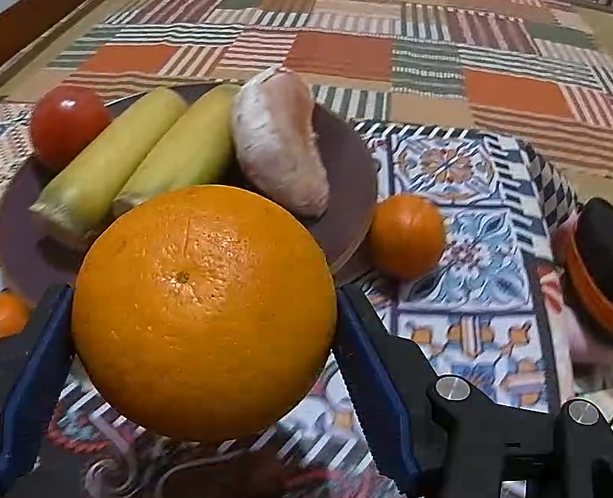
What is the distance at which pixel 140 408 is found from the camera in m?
0.089

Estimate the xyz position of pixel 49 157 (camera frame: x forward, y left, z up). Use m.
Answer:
(0.226, 0.137, 0.047)

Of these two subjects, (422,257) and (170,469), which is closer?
(170,469)

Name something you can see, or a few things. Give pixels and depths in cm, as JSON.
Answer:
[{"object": "cloth", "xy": [138, 484], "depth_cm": 14.7}]

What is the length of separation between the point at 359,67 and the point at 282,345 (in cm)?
72.3

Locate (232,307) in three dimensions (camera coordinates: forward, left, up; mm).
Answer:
(92, 14, -11)

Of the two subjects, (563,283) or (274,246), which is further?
(563,283)

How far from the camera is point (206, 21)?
35.09 inches

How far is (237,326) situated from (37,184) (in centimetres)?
20.3

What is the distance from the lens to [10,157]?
0.938 ft

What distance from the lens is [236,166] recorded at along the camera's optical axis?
0.787 feet

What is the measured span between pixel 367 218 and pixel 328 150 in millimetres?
62

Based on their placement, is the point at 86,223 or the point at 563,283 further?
the point at 563,283

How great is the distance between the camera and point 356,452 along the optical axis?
0.163 meters

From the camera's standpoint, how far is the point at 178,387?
0.288 ft

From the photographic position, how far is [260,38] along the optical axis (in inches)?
32.37

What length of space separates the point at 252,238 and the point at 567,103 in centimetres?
76.1

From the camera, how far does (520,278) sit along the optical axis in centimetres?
21.4
